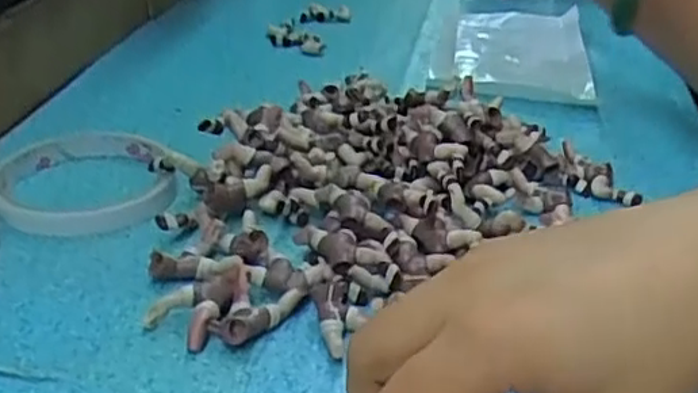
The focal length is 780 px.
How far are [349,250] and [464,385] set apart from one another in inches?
5.36

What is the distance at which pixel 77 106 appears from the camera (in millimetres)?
519

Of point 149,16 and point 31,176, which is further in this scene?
point 149,16

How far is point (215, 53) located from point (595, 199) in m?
0.33

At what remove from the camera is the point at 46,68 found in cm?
51.6

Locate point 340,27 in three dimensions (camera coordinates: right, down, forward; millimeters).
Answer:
(-6, -141, 676)

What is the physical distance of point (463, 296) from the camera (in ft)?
0.72

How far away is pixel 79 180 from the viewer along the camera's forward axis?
42.4cm

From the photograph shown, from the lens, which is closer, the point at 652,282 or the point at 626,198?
the point at 652,282

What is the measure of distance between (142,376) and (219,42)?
384 mm

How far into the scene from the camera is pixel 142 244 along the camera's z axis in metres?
0.37

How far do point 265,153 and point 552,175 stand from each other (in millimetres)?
153

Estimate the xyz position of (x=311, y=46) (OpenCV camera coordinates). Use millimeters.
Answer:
(-26, -111, 605)

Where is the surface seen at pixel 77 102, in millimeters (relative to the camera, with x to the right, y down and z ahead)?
(-168, -58, 524)

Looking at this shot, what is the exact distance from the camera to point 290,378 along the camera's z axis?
29.9cm

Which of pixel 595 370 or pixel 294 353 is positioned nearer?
pixel 595 370

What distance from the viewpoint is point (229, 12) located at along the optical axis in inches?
27.42

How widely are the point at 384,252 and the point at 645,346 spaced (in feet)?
0.52

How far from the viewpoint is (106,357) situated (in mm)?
309

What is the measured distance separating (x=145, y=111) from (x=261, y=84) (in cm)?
7.5

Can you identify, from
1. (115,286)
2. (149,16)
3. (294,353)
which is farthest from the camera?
(149,16)

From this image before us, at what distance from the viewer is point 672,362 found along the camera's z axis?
20.1 centimetres

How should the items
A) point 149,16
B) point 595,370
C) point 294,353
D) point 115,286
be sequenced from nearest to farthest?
point 595,370 < point 294,353 < point 115,286 < point 149,16
